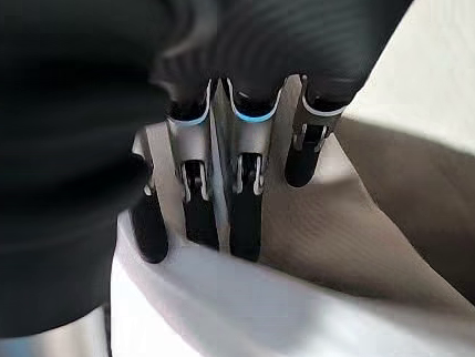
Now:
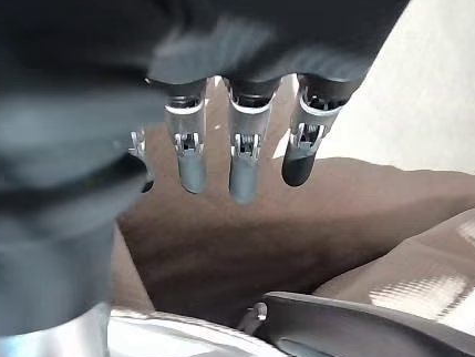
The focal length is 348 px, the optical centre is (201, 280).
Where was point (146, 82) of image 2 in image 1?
on the gripper
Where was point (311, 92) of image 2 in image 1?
on the gripper
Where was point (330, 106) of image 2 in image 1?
on the gripper
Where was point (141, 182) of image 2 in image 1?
on the gripper
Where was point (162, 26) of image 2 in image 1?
on the gripper
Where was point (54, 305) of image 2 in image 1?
on the gripper
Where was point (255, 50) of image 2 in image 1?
on the gripper
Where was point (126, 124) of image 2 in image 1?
on the gripper
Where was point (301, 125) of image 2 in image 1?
on the gripper
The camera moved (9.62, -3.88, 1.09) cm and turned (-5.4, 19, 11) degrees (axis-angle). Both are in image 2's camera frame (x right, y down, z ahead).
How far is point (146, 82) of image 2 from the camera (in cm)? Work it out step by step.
In image 1: it moves with the camera, so can't triangulate
Depth by eye ≈ 7.0 cm
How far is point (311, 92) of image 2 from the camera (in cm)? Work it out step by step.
In image 1: it moves with the camera, so can't triangulate
Depth by eye ≈ 13.0 cm
